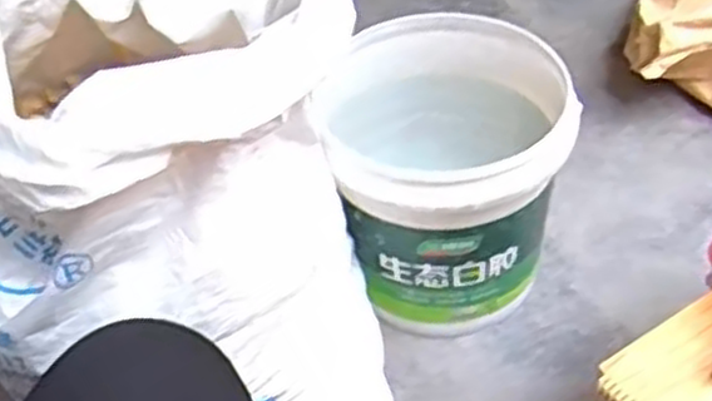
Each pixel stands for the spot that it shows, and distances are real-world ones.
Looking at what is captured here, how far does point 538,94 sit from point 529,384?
319 millimetres

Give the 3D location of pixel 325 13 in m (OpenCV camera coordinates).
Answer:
(-0.021, -0.126, 0.609)

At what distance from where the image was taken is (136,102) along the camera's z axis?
0.540 meters

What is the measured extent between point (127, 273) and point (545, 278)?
0.566 meters

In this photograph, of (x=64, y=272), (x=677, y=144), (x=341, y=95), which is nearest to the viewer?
(x=64, y=272)

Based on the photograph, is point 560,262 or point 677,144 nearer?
point 560,262

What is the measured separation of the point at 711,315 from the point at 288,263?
0.344 meters

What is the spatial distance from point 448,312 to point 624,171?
0.364 metres

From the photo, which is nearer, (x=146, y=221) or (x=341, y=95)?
(x=146, y=221)

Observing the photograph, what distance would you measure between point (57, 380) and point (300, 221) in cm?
29.8

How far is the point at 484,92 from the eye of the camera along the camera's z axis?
1032 mm

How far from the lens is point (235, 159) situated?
0.617 meters

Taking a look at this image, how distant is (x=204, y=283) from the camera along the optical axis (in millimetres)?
654

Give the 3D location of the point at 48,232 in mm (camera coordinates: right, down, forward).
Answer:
(-229, 24, 672)

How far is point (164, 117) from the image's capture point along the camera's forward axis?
54.0 cm

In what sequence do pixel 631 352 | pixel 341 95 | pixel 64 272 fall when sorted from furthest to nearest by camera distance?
1. pixel 341 95
2. pixel 64 272
3. pixel 631 352

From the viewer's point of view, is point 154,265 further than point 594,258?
No

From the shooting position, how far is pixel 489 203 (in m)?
0.848

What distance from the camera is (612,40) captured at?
4.511 feet

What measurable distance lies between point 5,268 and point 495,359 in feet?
1.790

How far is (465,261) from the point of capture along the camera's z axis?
908mm

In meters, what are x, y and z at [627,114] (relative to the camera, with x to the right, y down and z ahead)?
(0.374, -0.118, 1.251)

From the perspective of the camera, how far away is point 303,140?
73.7cm
